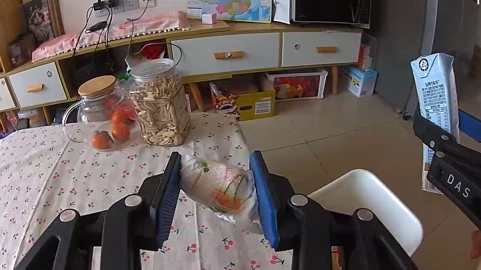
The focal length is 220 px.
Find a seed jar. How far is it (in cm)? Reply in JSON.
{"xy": [161, 104], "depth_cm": 39.1}
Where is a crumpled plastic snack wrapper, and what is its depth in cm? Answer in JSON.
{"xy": [221, 185], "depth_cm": 10.0}
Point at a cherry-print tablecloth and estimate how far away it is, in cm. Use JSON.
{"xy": [39, 208], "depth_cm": 27.4}
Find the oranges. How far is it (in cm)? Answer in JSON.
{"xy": [121, 132], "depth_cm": 43.1}
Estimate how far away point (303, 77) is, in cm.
109.6
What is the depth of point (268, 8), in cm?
101.1
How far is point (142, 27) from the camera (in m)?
0.888
